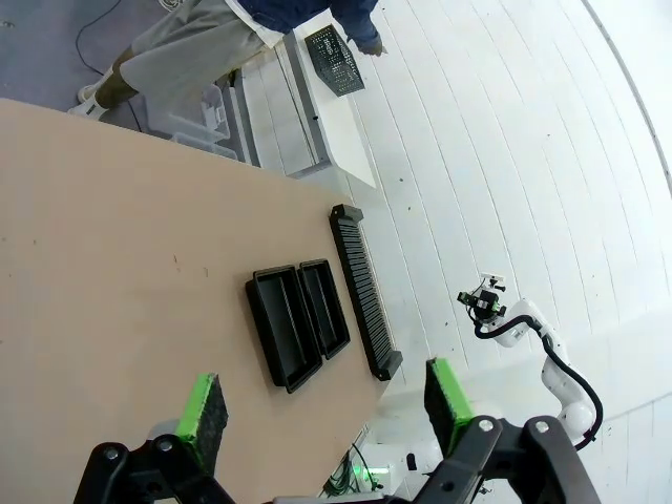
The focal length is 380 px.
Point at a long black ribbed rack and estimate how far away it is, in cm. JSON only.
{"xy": [385, 359], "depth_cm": 104.0}
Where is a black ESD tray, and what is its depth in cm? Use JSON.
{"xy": [274, 289], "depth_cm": 63.4}
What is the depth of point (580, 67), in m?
1.655
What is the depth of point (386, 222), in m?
2.120
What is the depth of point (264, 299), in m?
0.592
